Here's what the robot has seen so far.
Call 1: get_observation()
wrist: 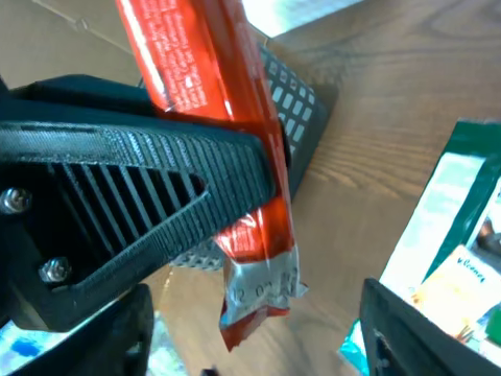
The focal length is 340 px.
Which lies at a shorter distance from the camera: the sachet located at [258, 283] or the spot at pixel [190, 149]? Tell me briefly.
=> the spot at pixel [190, 149]
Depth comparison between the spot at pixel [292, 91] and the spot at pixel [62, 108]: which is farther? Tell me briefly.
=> The spot at pixel [292, 91].
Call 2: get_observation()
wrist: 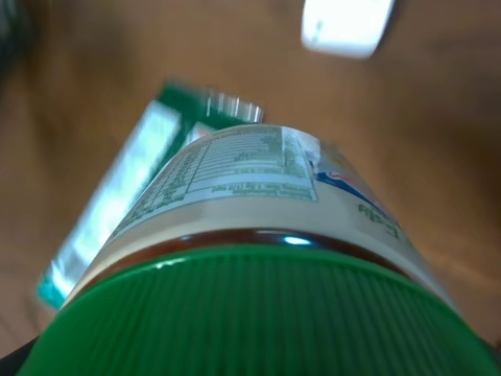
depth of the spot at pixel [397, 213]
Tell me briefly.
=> About 360 mm.
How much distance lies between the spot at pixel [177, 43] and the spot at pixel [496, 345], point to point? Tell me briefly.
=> 493 mm
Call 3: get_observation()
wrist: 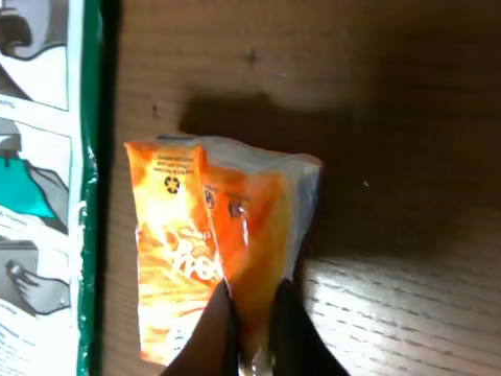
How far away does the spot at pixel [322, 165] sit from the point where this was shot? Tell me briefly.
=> The spot at pixel [322, 165] sits about 97 mm away.
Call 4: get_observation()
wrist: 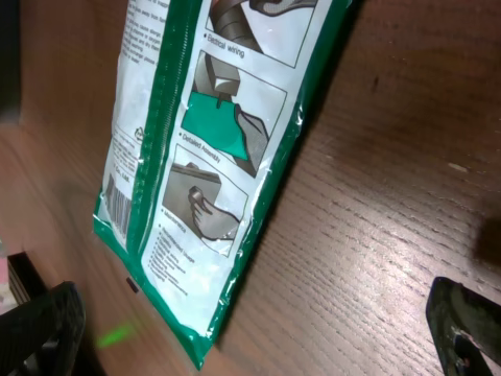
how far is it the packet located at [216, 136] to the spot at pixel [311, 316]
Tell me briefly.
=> Roughly 92 mm in a straight line.
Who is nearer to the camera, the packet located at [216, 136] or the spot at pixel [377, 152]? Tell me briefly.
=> The spot at pixel [377, 152], it seems.
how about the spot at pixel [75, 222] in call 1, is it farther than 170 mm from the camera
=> No
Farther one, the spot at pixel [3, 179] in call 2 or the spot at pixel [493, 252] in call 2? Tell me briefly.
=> Probably the spot at pixel [3, 179] in call 2.
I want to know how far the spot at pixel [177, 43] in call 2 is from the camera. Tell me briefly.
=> The camera is 447 mm from the spot at pixel [177, 43] in call 2.
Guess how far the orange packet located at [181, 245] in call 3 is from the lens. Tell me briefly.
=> That's 100 mm.
